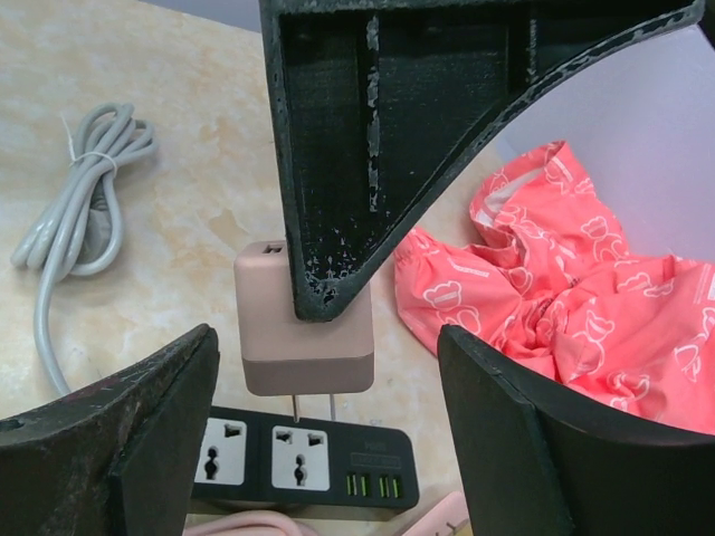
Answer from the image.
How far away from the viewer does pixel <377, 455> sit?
I'd estimate 0.294 m.
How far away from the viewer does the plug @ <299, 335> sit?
I'd estimate 0.142 m.
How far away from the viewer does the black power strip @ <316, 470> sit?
I'd estimate 0.269 m.
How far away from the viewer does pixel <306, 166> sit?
I'd estimate 0.121 m.
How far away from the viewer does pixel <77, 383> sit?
I'd estimate 0.264 m.
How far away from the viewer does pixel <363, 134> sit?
I'd estimate 0.119 m.
